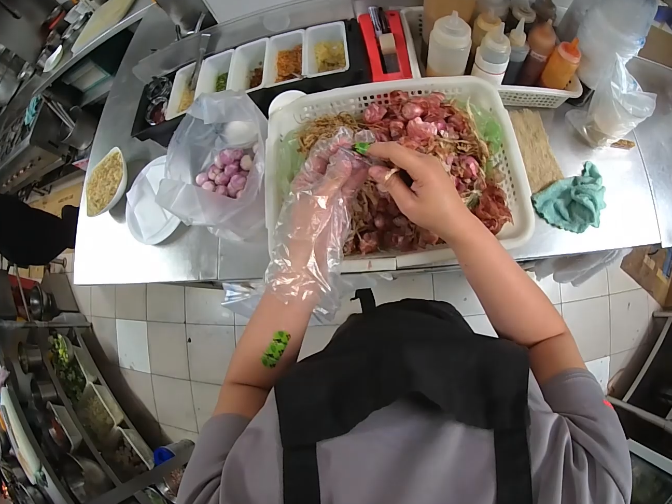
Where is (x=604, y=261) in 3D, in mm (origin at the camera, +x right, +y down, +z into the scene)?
(558, 22, 490)

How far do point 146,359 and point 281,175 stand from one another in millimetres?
1598

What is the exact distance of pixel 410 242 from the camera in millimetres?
419

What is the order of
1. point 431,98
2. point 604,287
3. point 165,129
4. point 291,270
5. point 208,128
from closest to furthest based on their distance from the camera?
point 291,270
point 431,98
point 208,128
point 165,129
point 604,287

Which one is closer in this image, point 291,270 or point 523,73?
point 291,270

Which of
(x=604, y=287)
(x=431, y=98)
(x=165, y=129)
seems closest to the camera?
(x=431, y=98)

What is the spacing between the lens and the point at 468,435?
0.20 m

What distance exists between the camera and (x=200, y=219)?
42.0 cm

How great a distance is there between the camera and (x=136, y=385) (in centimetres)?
145.0

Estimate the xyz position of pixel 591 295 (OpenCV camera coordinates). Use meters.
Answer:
(1.087, 0.193, 1.025)

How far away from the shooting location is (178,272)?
54.8 centimetres

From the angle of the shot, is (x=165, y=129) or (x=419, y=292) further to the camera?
(x=419, y=292)

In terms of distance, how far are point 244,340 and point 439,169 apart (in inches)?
11.74

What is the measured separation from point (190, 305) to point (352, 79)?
4.397ft

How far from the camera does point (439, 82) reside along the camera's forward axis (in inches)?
15.96

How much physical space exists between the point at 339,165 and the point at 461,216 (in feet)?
0.44

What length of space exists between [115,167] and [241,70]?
13.83 inches

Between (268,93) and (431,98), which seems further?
(268,93)

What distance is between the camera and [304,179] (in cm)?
34.5

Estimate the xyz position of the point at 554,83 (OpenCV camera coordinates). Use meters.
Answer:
(0.376, -0.296, 0.398)

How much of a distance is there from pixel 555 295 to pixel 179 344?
5.803ft

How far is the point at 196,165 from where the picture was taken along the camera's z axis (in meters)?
0.54

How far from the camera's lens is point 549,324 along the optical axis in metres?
0.32
